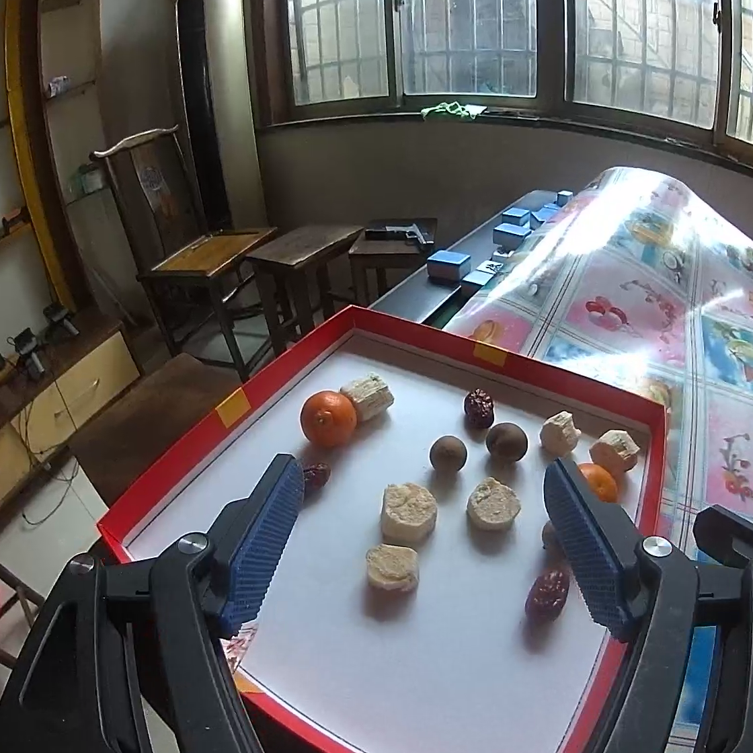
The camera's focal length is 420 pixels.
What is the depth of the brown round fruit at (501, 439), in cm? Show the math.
Actual size ≈ 2.5 cm
Edge pixels: (487, 435), (527, 448)
Apparent size = √((527 - 487)² + (448 - 435)²) = 42 px
Depth = focal length × actual size / apparent size = 420 × 2.5 / 42 = 25.0 cm
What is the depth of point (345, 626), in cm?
16.4
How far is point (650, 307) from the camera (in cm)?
38.8
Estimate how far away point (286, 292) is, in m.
1.574
